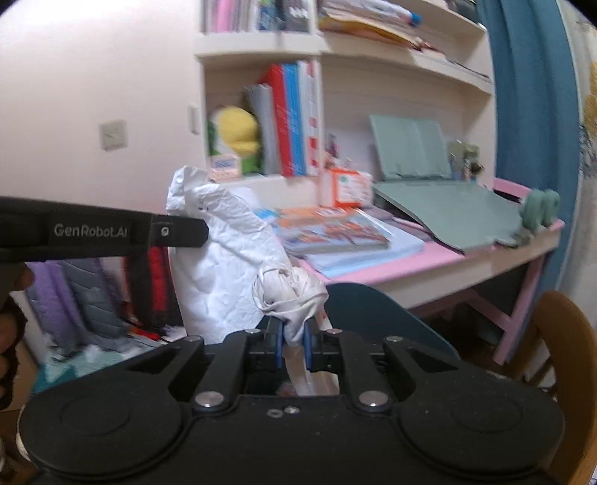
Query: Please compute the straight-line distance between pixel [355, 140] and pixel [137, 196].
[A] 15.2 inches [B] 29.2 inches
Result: B
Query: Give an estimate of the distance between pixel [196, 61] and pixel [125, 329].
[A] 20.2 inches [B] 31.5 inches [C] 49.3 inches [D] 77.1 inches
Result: B
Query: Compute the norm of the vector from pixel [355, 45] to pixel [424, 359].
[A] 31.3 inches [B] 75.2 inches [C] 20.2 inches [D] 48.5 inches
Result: A
